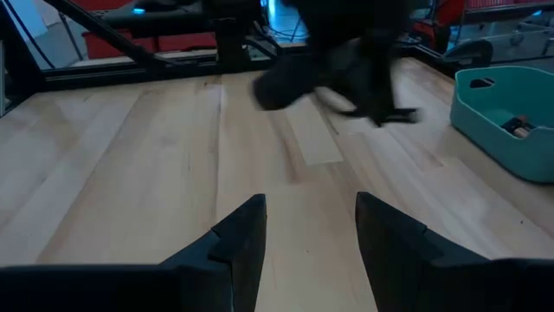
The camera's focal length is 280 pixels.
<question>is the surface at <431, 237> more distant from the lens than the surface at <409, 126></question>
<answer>no</answer>
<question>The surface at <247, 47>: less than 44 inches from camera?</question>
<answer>yes</answer>
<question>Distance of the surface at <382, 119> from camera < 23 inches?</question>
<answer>yes</answer>
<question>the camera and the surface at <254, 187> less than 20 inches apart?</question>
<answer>yes</answer>
